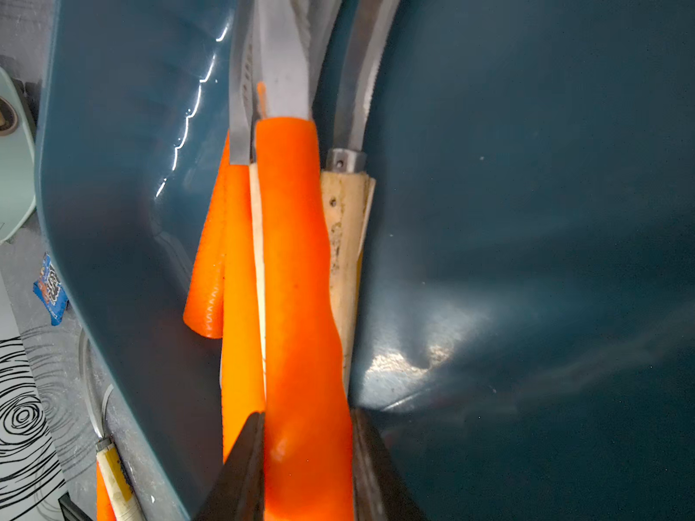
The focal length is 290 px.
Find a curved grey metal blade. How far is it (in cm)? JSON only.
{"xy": [363, 53], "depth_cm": 10.7}
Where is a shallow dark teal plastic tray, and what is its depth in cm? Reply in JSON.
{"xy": [542, 361], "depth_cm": 10.9}
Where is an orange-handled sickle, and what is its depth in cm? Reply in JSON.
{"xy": [308, 449], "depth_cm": 7.1}
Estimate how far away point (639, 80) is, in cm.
8.3
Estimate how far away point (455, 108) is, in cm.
10.6
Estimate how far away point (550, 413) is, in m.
0.104
